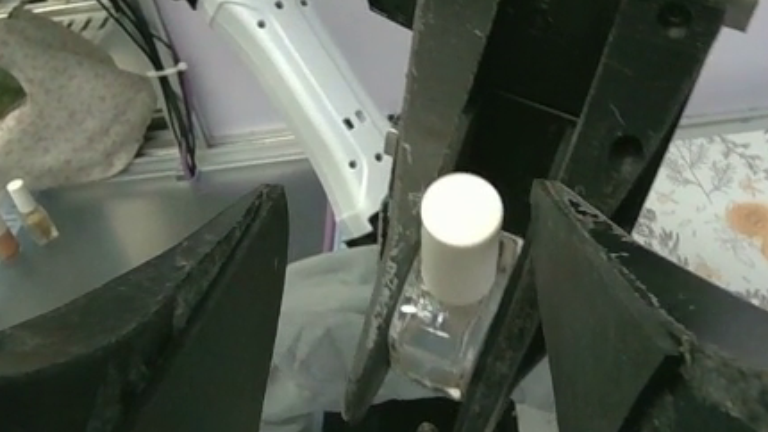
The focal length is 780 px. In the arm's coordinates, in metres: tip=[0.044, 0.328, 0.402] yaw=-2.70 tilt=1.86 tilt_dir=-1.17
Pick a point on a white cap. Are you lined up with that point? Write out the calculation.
White cap: at (458, 204)
Where the gripper would land, going straight down: (429, 305)
Offset right in the picture ≈ 0.009 m
Offset up in the picture ≈ -0.001 m
Picture right, in the arm's axes = (cos(yaw), sin(yaw)) = (cos(-2.70), sin(-2.70)) = (-0.904, -0.427)
Picture up, in the arm's axes = (-sin(yaw), cos(yaw)) = (0.427, -0.904)
Move = offset right × picture right + offset up × picture up = 0.009 × (-0.904, -0.427) + (-0.001) × (0.427, -0.904) = (-0.009, -0.003) m
Goal = tip + move = (0.044, 0.328) + (-0.009, -0.003) = (0.035, 0.325) m
Length of the move = √((-0.009)² + (-0.003)²) = 0.009 m
Lined up (within 0.02 m)? 0.009 < 0.02, so yes
